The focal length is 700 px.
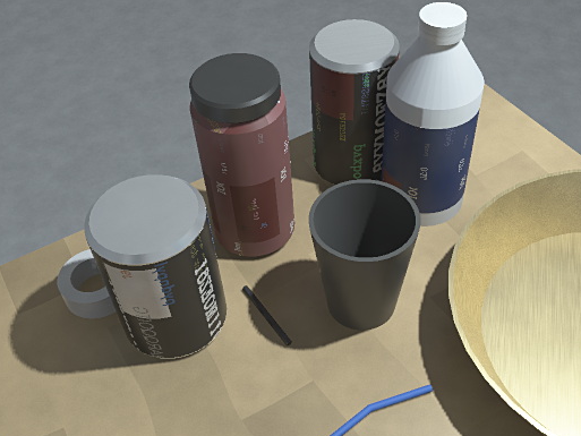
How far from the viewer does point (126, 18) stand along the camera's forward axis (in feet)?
8.131

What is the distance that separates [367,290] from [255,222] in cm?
10.5

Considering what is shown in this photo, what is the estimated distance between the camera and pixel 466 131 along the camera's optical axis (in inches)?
19.25

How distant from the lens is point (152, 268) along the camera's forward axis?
0.406m

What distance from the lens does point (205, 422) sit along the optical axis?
0.447 meters

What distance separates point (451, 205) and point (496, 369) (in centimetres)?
13.8

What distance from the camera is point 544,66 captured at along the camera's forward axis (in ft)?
7.098

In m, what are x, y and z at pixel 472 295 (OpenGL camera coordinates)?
(0.126, -0.053, -0.482)

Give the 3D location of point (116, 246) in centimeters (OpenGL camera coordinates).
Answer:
(-10.1, -1.6, -40.7)

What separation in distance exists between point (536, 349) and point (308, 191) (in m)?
0.220

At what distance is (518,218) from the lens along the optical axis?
1.697ft

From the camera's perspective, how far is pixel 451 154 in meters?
0.498

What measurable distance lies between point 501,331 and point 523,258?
0.227 feet

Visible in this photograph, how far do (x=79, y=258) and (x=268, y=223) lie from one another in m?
0.144

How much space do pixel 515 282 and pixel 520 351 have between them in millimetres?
58

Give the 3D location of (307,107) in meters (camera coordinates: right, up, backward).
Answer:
(0.051, 0.329, -2.091)

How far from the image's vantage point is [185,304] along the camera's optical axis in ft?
1.443

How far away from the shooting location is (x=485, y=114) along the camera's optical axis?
0.638 m
